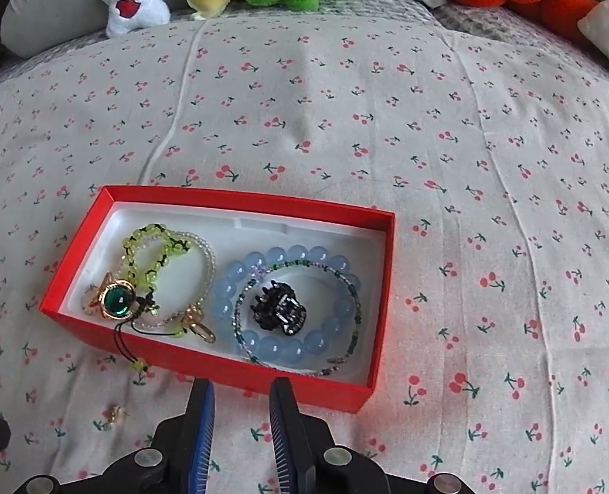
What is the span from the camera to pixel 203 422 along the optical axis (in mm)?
85

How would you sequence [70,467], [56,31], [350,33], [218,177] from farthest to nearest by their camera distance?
[56,31] > [350,33] > [218,177] > [70,467]

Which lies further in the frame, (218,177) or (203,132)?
(203,132)

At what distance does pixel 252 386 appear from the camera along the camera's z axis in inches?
6.69

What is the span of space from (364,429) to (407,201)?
15.2cm

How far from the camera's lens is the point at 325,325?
0.17 metres

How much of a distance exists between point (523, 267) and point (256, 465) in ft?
0.69

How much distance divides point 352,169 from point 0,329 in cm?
29.2

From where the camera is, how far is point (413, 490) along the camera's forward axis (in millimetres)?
66

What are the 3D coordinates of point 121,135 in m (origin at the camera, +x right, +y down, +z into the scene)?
(-0.178, -0.119, 0.319)

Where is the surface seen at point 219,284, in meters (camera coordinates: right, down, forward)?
(-0.043, 0.019, 0.178)

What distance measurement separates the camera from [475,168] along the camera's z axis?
0.922ft

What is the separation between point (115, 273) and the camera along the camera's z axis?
188mm

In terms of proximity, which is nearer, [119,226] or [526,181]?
[119,226]

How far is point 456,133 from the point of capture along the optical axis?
0.996 feet

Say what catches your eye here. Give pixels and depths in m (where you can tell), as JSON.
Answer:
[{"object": "small gold earring", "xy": [111, 415], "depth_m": 0.171}, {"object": "red box", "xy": [181, 363]}]

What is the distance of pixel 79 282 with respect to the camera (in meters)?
0.18

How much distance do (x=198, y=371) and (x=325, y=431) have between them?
107 millimetres
